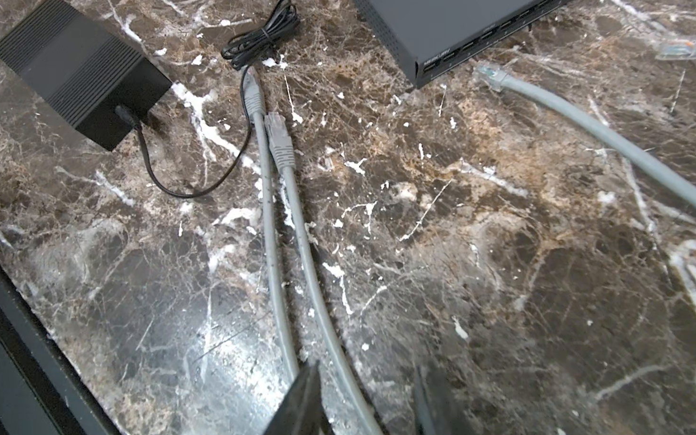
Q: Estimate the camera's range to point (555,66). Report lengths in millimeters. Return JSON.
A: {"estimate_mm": 194}
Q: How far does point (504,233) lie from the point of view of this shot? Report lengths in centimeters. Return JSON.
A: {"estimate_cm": 17.1}
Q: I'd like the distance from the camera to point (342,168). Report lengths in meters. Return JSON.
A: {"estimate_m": 0.204}
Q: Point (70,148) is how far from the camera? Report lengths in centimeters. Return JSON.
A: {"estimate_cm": 25.8}
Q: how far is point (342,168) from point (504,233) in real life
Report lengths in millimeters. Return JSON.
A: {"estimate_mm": 102}
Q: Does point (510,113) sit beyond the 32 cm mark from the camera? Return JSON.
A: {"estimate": false}
